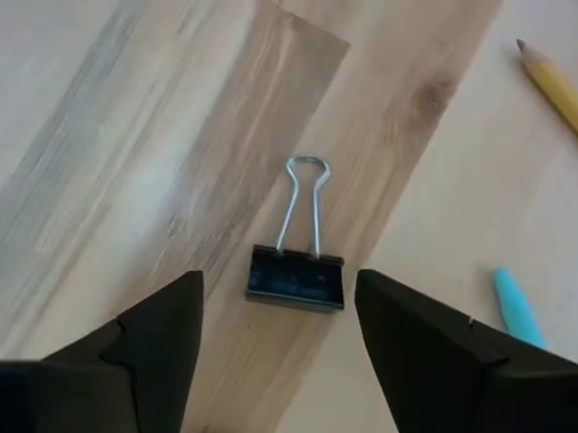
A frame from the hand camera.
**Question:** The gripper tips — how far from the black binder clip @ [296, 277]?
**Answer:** Roughly 3 centimeters

